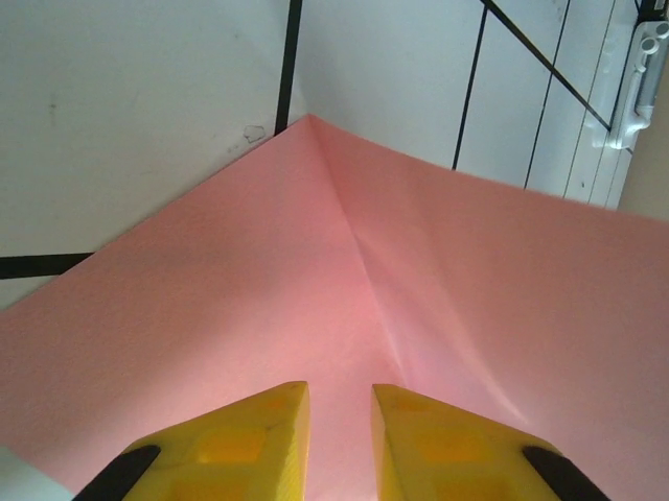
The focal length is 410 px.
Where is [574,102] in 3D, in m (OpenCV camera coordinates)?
(0.171, -0.107, 0.290)

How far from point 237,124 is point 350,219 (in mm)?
50

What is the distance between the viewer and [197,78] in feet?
0.285

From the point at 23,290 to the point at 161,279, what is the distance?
26 millimetres

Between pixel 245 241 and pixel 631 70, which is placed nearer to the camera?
pixel 245 241

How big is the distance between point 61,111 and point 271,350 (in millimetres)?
81

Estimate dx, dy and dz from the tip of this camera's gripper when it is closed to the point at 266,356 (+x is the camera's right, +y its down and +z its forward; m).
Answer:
(-0.021, -0.003, 0.029)

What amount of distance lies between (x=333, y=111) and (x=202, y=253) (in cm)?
5.6

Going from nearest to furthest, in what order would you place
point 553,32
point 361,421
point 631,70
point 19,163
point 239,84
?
point 19,163, point 239,84, point 361,421, point 553,32, point 631,70

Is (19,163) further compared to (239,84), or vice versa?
(239,84)

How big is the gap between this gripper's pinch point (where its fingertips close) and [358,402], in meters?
0.078

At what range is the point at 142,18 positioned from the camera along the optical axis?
7.6cm

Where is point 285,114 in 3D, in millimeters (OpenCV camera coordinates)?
(-12, -36, 107)

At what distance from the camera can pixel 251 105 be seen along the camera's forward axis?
98mm

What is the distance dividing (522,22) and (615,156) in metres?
0.340

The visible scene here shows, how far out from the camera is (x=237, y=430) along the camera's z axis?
7.1 cm

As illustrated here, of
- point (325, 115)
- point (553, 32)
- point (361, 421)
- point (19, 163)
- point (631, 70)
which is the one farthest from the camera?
point (631, 70)

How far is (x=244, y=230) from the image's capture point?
0.347ft

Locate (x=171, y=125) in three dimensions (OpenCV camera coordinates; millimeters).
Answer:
(-33, -26, 85)

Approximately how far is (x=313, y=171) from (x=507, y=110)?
13.9 centimetres

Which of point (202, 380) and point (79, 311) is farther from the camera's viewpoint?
point (202, 380)

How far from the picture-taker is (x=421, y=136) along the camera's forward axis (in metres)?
0.156

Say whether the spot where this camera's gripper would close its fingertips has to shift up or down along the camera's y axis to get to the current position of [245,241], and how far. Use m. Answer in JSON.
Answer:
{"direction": "up", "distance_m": 0.037}

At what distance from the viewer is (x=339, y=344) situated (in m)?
0.148

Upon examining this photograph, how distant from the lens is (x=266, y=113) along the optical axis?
4.01 inches

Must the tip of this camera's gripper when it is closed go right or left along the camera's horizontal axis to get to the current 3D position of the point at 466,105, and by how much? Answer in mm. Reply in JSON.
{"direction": "right", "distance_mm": 56}

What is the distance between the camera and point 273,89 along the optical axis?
4.00 inches
